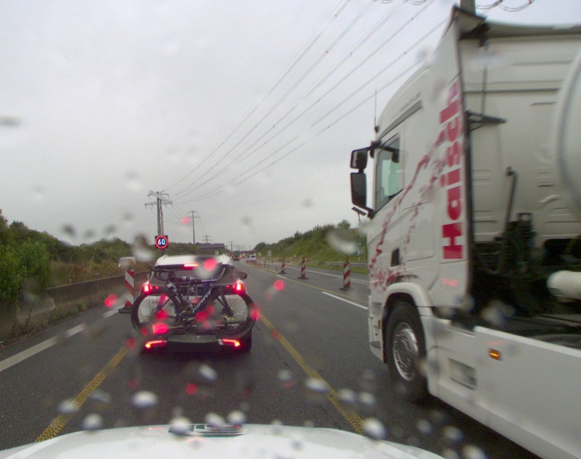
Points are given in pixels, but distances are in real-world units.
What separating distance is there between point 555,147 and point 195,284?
163 inches

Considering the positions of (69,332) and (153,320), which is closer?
(153,320)

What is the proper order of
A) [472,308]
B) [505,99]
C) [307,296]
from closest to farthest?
[505,99], [472,308], [307,296]

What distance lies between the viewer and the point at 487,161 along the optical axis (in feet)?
12.0

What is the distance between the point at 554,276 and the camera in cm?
371

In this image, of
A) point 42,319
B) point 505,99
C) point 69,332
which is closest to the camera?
point 505,99

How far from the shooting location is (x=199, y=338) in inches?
222

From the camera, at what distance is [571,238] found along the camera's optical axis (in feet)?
12.4

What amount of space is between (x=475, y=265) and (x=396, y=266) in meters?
1.55

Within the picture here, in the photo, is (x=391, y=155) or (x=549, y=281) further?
(x=391, y=155)

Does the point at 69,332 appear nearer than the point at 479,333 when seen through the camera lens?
No

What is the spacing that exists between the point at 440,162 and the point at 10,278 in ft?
24.5

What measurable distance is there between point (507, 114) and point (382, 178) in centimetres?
204

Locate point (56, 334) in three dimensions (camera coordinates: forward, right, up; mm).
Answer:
(8215, -4742, -2102)

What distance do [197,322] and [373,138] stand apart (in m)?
3.18

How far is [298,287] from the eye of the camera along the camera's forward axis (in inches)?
840

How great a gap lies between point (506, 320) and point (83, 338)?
6958 mm

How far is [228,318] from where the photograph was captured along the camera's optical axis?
6.28 meters

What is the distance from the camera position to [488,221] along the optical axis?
363 cm

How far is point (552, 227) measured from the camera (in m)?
3.88

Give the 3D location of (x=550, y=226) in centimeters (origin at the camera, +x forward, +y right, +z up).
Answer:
(393, 192, 1)

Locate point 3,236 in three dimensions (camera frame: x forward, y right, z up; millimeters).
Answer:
(61549, -44176, -857)

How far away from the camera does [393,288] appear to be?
5.38 m
